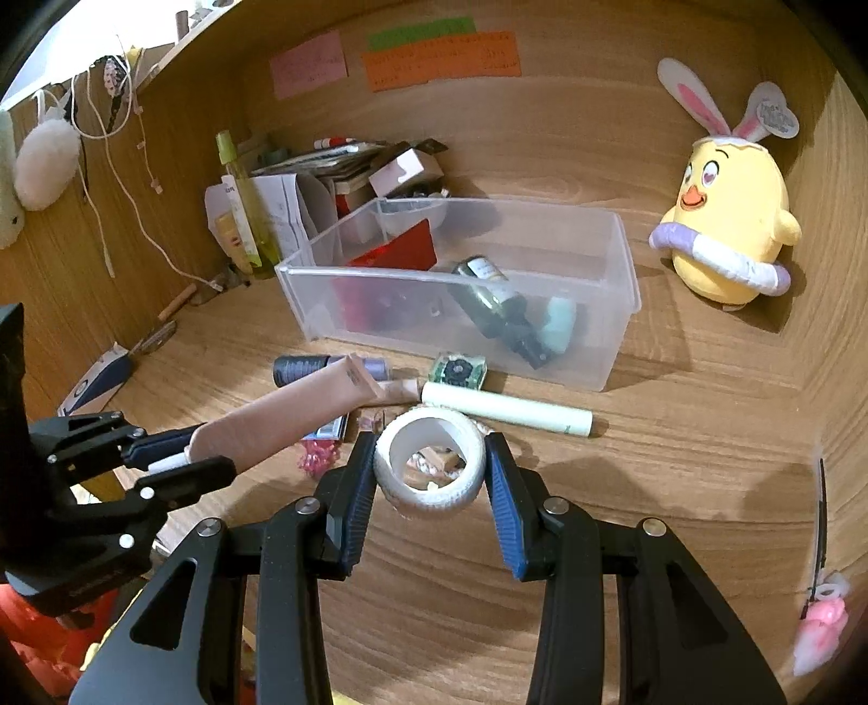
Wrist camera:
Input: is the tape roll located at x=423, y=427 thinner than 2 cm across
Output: No.
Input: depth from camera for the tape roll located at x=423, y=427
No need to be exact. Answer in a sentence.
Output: The distance from the camera to the tape roll located at x=423, y=427 is 12 cm.
